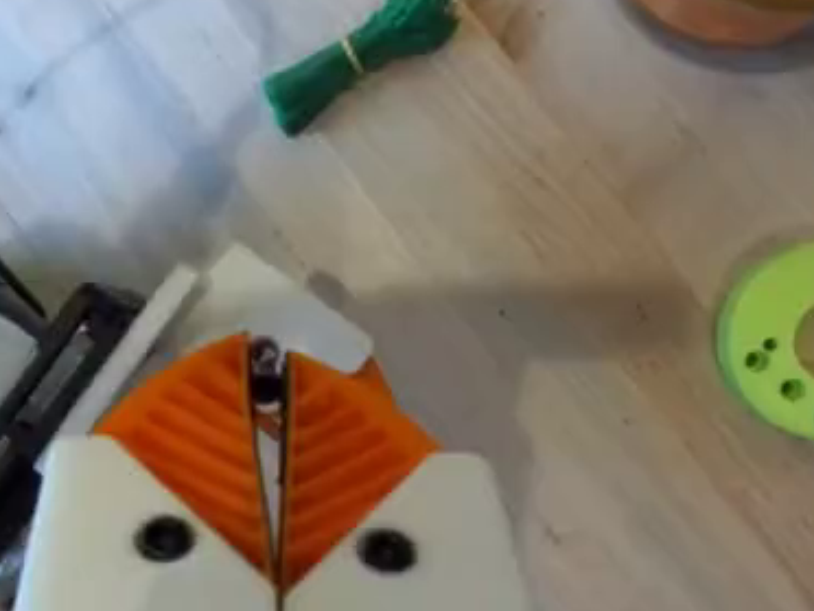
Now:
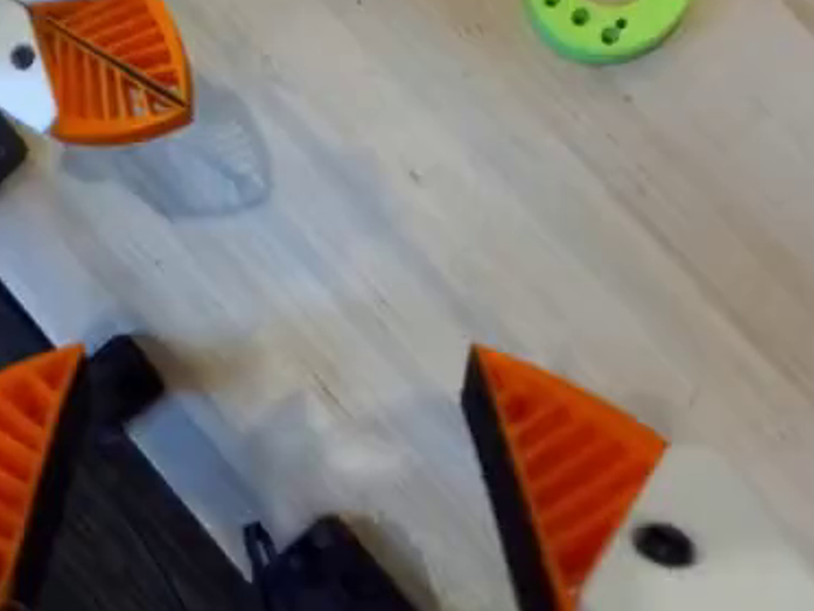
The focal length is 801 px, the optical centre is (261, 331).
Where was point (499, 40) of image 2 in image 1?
[677, 386]
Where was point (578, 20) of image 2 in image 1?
[788, 392]
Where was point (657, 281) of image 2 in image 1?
out of view
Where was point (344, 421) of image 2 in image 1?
out of view
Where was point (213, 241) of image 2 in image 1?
hidden
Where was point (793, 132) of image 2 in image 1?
out of view
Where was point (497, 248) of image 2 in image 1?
out of view
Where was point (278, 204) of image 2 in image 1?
hidden
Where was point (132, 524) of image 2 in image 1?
out of view
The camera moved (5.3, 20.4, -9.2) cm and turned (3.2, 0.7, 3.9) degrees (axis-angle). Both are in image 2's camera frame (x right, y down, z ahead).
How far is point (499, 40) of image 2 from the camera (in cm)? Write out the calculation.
Same point in image 1: (677, 386)
Lens distortion: small
Corrected for the turn = (677, 386) rotated by (-3.2, -0.7, -3.9) degrees = (671, 403)
Parallax in y = 403 - 40 = 363 px
Pixels from centre = 403 - 331 = 72 px
Depth = (focal length · move down - pixels from centre · move ahead) / parallax = (801 · 20.4 - 72 · (-9.2)) / 363 = (16340.4 - (-662.4)) / 363 = 17002.8 / 363 = 46.8 cm
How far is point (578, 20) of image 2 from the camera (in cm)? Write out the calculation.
Same point in image 1: (788, 392)
Lens distortion: small
Corrected for the turn = (788, 392) rotated by (-3.2, -0.7, -3.9) degrees = (781, 401)
Parallax in y = 401 - 20 = 381 px
Pixels from centre = 401 - 331 = 70 px
Depth = (focal length · move down - pixels from centre · move ahead) / parallax = (801 · 20.4 - 70 · (-9.2)) / 381 = (16340.4 - (-644)) / 381 = 16984.4 / 381 = 44.6 cm
